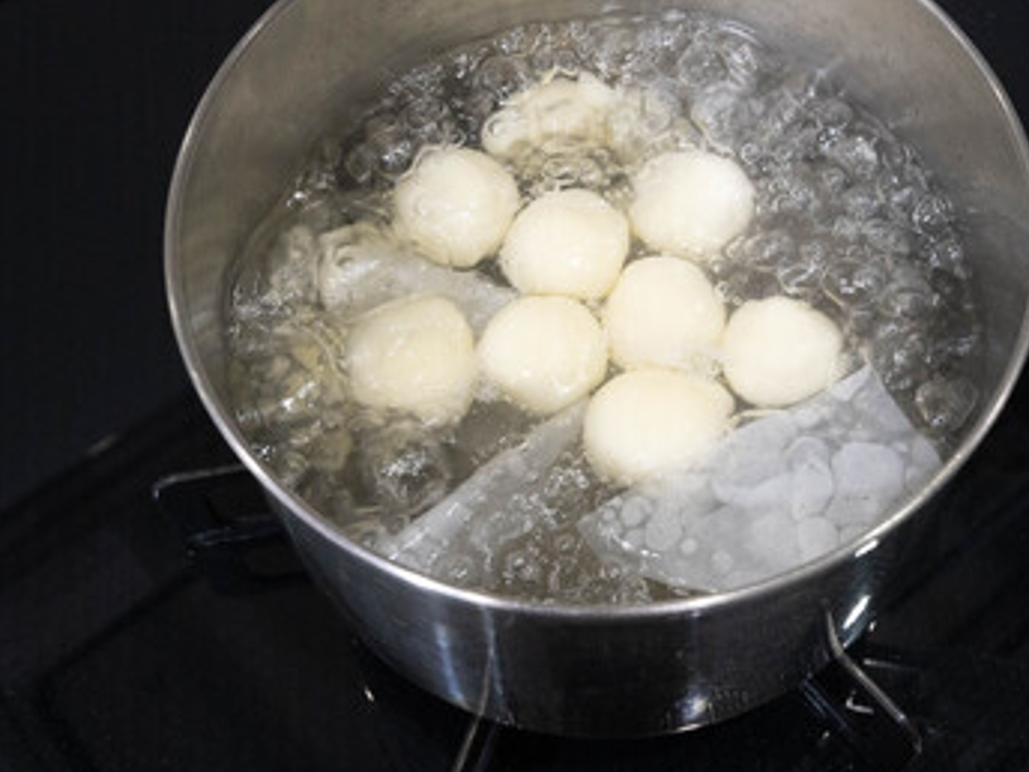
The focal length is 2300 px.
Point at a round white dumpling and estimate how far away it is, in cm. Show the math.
Location: (653, 423)
Edges: (587, 447), (731, 399)
Span in the image = sqrt((731 - 587)^2 + (447 - 399)^2) = 152 px
Actual span: about 3.4 cm
Distance = focal length * actual span / span in the image = 2300 * 3.4 / 152 = 51.4 cm
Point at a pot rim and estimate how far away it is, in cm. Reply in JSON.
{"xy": [656, 605], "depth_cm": 42.9}
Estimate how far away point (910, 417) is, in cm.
53.6
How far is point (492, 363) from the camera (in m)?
0.526
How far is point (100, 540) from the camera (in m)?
0.537
